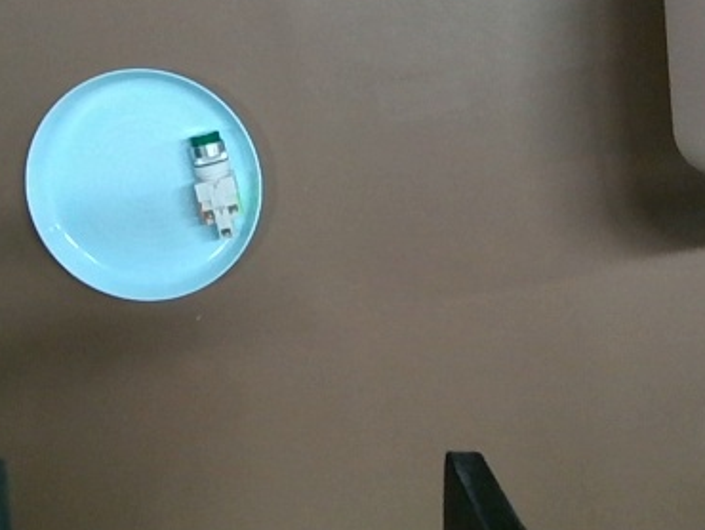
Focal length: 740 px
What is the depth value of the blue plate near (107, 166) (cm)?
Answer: Estimated at 58.5 centimetres.
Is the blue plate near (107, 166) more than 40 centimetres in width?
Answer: No.
